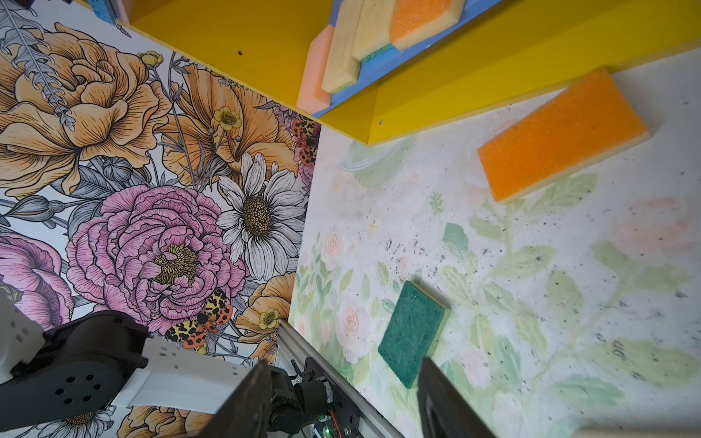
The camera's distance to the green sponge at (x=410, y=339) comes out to 33.3 cm.
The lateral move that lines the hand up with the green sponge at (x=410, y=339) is 9.3 cm to the right.
